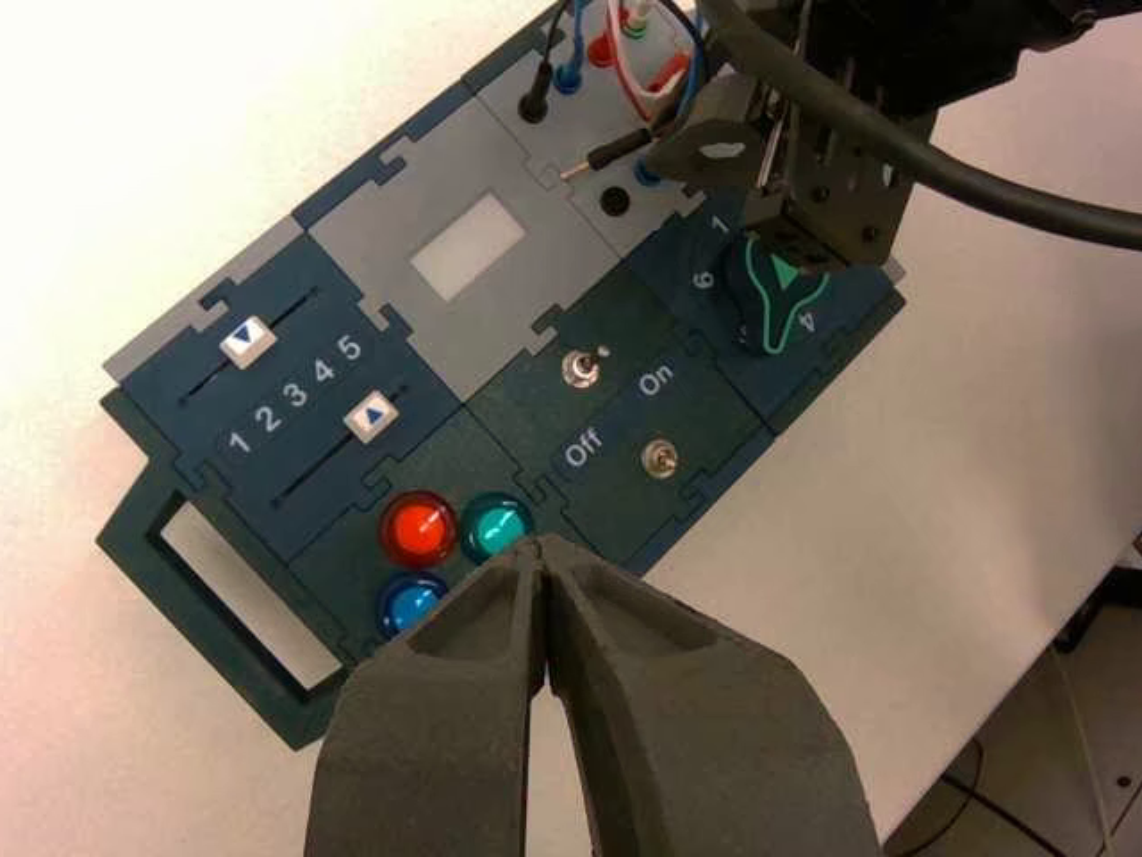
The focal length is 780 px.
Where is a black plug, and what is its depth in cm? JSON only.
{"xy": [534, 102], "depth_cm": 34.6}
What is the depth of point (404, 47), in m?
0.43
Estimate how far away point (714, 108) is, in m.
0.27
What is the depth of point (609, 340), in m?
0.35
